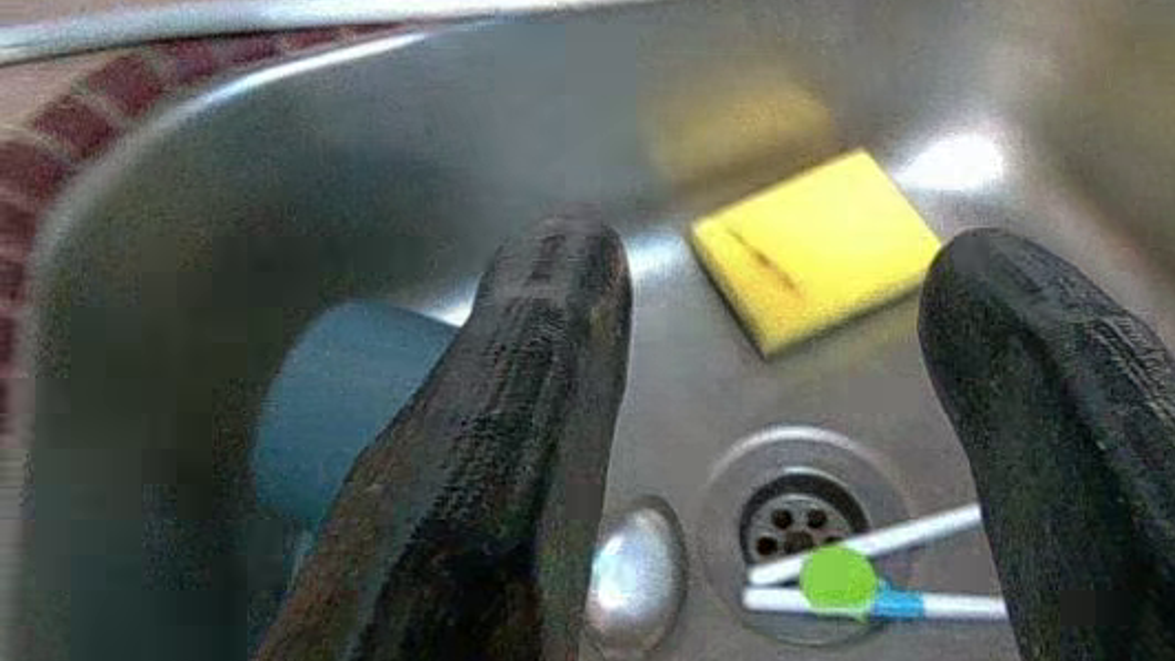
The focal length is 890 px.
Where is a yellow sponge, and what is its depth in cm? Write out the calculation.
Location: (822, 246)
Endpoints: (724, 292), (911, 207)
Size in the image = sqrt((911 - 724)^2 + (292 - 207)^2) = 205 px
Actual size: about 9.7 cm
Distance = focal length * actual size / size in the image = 890 * 9.7 / 205 = 42.1 cm
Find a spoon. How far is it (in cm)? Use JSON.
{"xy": [641, 560], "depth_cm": 31.8}
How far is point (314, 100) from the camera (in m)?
0.294
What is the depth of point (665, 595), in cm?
31.7
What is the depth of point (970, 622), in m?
0.317
